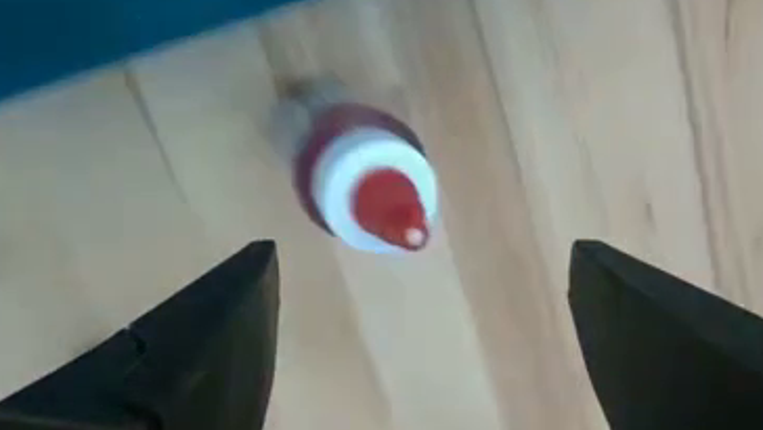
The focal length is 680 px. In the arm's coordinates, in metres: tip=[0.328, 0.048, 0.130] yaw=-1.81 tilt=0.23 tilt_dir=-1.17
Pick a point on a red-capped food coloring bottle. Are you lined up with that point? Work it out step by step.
Red-capped food coloring bottle: pixel (367, 187)
Spot straight below the gripper: (373, 189)
Error right in the picture ≈ -0.001 m
Error up in the picture ≈ 0.000 m
Picture right, in the arm's axes = (cos(yaw), sin(yaw)) = (cos(-1.81), sin(-1.81)) = (-0.237, -0.972)
Picture up, in the arm's axes = (-sin(yaw), cos(yaw)) = (0.972, -0.237)
Move = error right * picture right + error up * picture up = -0.001 * (-0.237, -0.972) + 0.000 * (0.972, -0.237) = (0.000, 0.001) m
New position = tip + move = (0.328, 0.048) + (0.000, 0.001) = (0.328, 0.049) m
Distance to move = sqrt(0.000^2 + 0.001^2) = 0.001 m
Lined up (within 0.02 m)? 0.001 < 0.02, so yes
